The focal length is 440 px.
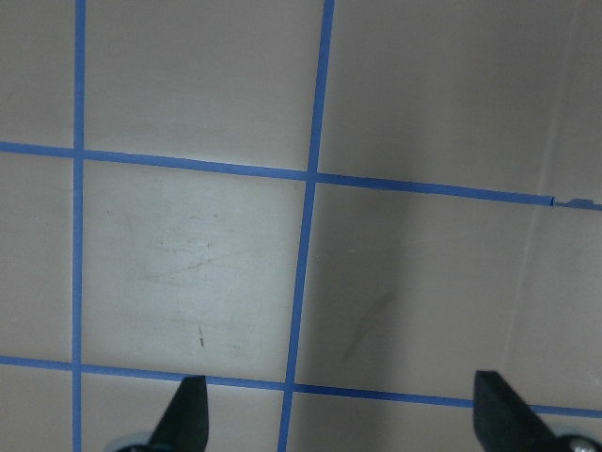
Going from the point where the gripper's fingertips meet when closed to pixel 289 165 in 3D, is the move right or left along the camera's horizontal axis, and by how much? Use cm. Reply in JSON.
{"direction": "left", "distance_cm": 2.7}

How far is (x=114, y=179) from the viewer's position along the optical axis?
45.0 cm

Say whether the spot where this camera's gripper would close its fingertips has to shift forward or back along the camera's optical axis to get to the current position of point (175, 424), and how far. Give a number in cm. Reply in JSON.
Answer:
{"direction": "back", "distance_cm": 4.5}

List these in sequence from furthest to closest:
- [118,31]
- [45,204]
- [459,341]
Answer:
[459,341]
[45,204]
[118,31]

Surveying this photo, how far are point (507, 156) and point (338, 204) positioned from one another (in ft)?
0.588

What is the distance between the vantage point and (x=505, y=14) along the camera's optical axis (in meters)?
0.420

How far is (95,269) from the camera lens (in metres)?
0.469

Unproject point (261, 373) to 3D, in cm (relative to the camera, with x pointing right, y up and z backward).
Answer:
(-4.7, -16.4, -49.2)

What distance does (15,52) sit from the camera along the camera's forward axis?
42.6 cm

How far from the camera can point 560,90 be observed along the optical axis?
1.421 feet

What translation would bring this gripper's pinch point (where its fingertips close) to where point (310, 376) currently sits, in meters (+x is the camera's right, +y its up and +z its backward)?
(-0.004, -0.110, -0.333)

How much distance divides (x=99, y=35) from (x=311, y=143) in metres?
0.231

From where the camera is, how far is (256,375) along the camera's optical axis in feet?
1.616

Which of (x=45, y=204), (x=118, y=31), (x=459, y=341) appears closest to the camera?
(x=118, y=31)

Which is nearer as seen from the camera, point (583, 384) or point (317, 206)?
point (317, 206)

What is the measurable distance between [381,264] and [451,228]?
0.083m

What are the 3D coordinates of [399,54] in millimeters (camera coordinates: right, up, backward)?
(94, 170, -427)

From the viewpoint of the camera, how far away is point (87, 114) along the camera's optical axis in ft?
1.435

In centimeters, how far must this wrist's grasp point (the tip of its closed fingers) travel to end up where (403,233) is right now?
31.9

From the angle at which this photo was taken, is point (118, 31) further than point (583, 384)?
No

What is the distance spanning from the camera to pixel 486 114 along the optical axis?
1.436ft

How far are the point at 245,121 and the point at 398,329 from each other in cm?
27.6

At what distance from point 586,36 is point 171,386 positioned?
567 millimetres

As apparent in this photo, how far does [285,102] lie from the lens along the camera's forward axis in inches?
17.12

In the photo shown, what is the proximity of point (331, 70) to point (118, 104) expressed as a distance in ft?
0.703

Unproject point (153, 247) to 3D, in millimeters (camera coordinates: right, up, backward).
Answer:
(-159, -21, -464)

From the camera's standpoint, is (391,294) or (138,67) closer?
(138,67)
